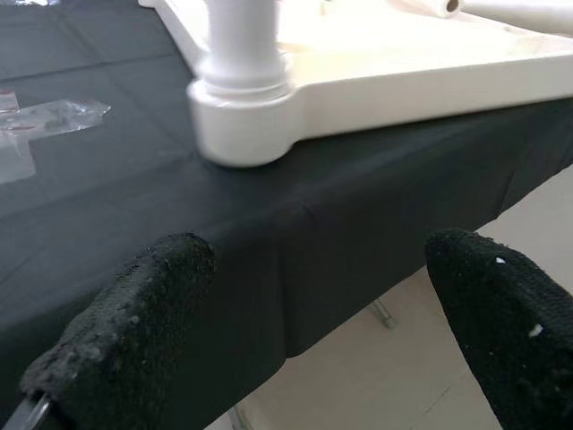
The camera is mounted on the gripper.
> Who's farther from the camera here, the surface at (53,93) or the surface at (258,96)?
the surface at (53,93)
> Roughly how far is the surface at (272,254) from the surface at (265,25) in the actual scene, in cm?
11.9 centimeters
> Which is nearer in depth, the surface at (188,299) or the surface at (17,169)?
the surface at (188,299)
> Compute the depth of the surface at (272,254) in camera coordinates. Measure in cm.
19.6 centimeters
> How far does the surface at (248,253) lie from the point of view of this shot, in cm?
18.7 centimeters
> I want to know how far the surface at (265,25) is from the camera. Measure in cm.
18.3 centimeters
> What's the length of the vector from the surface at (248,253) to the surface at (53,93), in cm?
23.3 centimeters
